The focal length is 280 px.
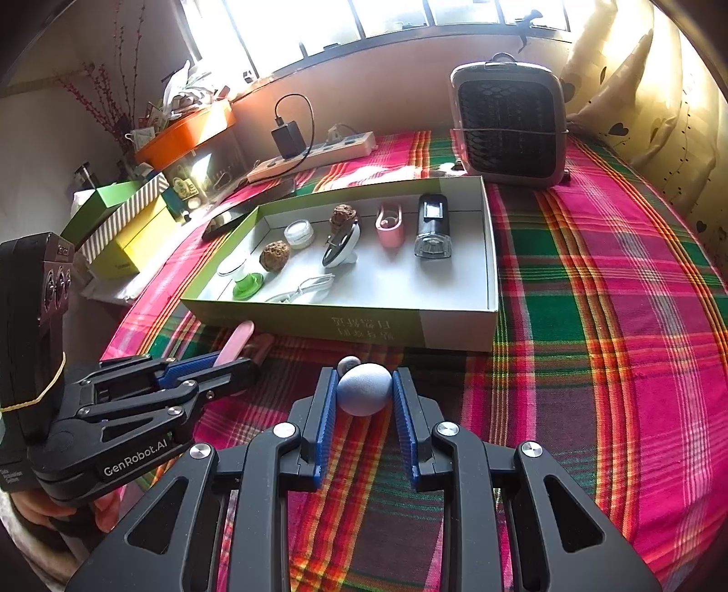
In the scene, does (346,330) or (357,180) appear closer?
(346,330)

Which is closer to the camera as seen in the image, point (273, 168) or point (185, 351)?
point (185, 351)

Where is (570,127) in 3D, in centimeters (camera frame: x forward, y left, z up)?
(31.9, -37.4, 32.0)

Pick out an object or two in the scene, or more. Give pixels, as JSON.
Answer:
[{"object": "grey mesh-fronted fan heater", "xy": [510, 128]}]

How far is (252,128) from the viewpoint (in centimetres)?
56.8

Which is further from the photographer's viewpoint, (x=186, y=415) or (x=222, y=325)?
(x=222, y=325)

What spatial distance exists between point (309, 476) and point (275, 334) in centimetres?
14.5

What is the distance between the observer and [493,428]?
0.116 meters

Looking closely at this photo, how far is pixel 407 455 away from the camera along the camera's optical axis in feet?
0.247

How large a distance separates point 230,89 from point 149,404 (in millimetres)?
727

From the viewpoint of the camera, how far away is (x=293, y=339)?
192mm

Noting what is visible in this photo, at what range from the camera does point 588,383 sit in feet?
0.361

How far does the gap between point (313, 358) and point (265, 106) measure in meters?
0.648

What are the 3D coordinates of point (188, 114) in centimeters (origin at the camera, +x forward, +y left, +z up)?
(40.7, 37.1, 40.7)

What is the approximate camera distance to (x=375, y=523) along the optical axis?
101mm

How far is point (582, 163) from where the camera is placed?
0.258m

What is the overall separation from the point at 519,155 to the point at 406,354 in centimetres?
22.0

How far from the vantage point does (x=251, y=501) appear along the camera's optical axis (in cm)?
5.0
